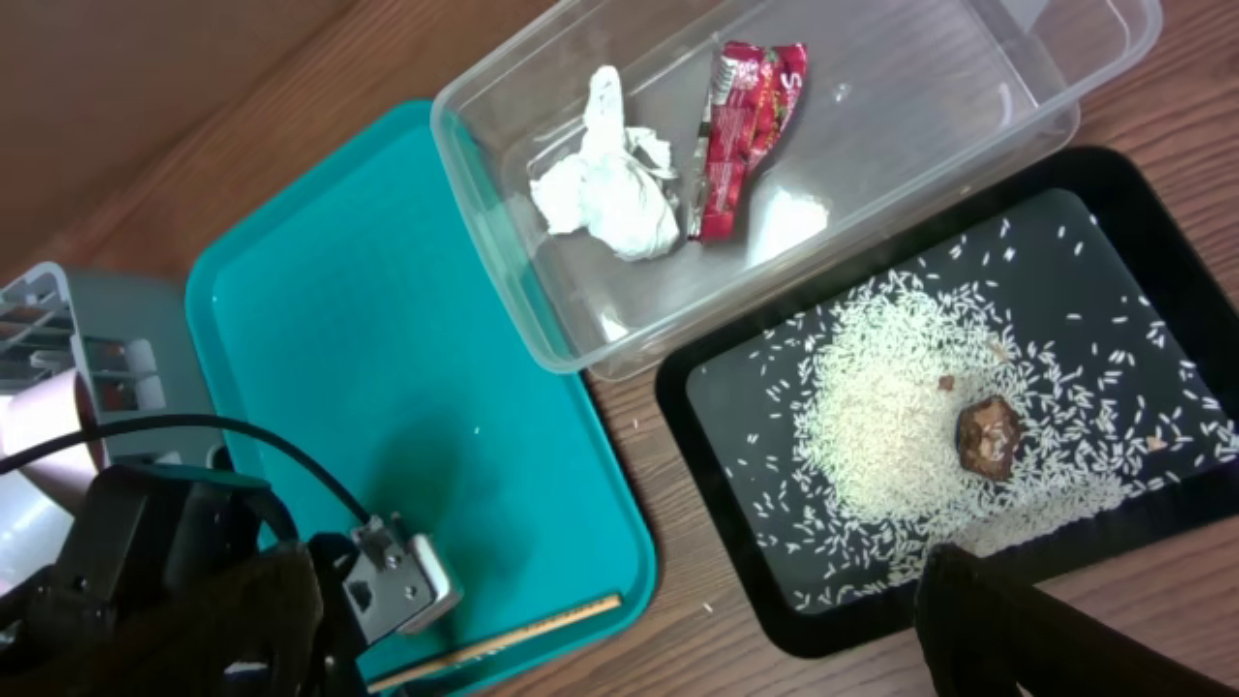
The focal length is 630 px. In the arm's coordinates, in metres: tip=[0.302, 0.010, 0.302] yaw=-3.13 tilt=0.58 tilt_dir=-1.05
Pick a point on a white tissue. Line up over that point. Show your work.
White tissue: pixel (601, 190)
Spot straight below the gripper: (767, 435)
Error right in the image: about -0.096 m
Error up in the image: about 0.151 m
Image right, in the arm's axes = (cos(yaw), sin(yaw)) = (cos(-3.13), sin(-3.13)) = (-1.000, -0.012)
Image up, in the arm's axes = (-sin(yaw), cos(yaw)) = (0.012, -1.000)
Move = error right * image right + error up * image up = -0.096 * (-1.000, -0.012) + 0.151 * (0.012, -1.000) = (0.098, -0.150) m
New position = tip + move = (0.302, 0.010) + (0.098, -0.150) = (0.400, -0.140) m
Distance to move = sqrt(0.098^2 + (-0.150)^2) = 0.179 m
Lined up already (within 0.02 m)? 0.179 >= 0.02, so no
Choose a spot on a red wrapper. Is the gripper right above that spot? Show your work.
Red wrapper: pixel (759, 74)
Spot straight below the gripper: (767, 435)
Error right in the image: about 0.001 m
Error up in the image: about 0.219 m
Image right, in the arm's axes = (cos(yaw), sin(yaw)) = (cos(-3.13), sin(-3.13)) = (-1.000, -0.012)
Image up, in the arm's axes = (-sin(yaw), cos(yaw)) = (0.012, -1.000)
Move = error right * image right + error up * image up = 0.001 * (-1.000, -0.012) + 0.219 * (0.012, -1.000) = (0.002, -0.219) m
New position = tip + move = (0.302, 0.010) + (0.002, -0.219) = (0.304, -0.209) m
Distance to move = sqrt(0.002^2 + (-0.219)^2) = 0.219 m
Lined up (within 0.02 m)? 0.219 >= 0.02, so no
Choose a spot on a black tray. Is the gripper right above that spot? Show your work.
Black tray: pixel (1094, 177)
Spot straight below the gripper: (767, 435)
Error right in the image: about 0.174 m
Error up in the image: about 0.142 m
Image right, in the arm's axes = (cos(yaw), sin(yaw)) = (cos(-3.13), sin(-3.13)) = (-1.000, -0.012)
Image up, in the arm's axes = (-sin(yaw), cos(yaw)) = (0.012, -1.000)
Move = error right * image right + error up * image up = 0.174 * (-1.000, -0.012) + 0.142 * (0.012, -1.000) = (-0.172, -0.144) m
New position = tip + move = (0.302, 0.010) + (-0.172, -0.144) = (0.130, -0.134) m
Distance to move = sqrt((-0.172)^2 + (-0.144)^2) = 0.224 m
Lined up (within 0.02 m)? 0.224 >= 0.02, so no
